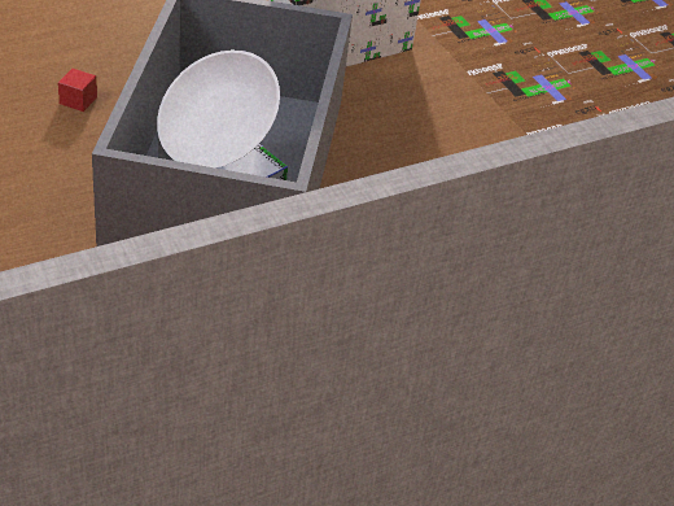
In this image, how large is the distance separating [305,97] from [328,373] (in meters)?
0.619

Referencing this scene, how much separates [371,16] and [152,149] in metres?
0.313

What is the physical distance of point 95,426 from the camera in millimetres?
701

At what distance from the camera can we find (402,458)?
0.904 m

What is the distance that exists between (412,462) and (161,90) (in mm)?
545

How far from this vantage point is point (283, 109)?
4.353 ft

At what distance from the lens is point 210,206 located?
108.3cm

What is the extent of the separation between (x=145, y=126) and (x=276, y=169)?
0.169 meters

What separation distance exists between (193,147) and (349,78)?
0.302 metres

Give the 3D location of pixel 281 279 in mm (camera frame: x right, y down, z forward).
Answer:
(-32, 16, 690)

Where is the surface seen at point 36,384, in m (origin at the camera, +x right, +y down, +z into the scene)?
(-0.169, 0.074, 0.651)

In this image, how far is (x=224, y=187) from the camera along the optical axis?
106.3cm

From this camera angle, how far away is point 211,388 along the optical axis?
73.0 cm

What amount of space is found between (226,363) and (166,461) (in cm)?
9.0

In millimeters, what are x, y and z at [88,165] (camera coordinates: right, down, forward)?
(-263, -93, 1229)

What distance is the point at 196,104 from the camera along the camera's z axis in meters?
1.170

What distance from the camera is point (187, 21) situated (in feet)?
4.241

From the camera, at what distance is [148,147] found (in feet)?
4.097
